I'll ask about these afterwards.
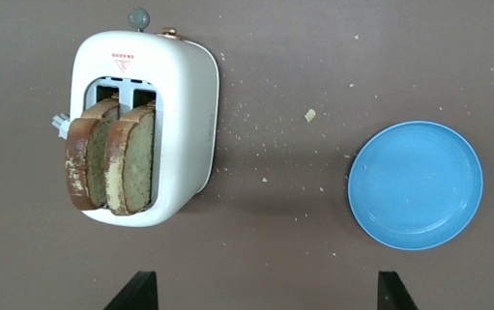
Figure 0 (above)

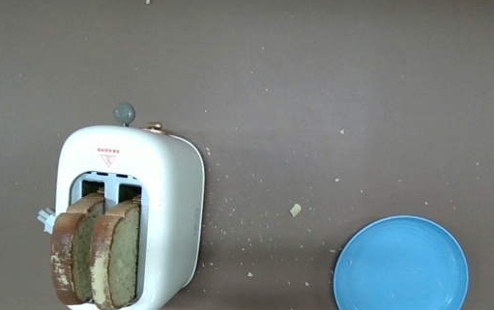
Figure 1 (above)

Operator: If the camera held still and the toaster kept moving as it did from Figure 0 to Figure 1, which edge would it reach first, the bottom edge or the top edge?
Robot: the bottom edge
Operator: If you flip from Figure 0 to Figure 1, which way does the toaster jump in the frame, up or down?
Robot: down
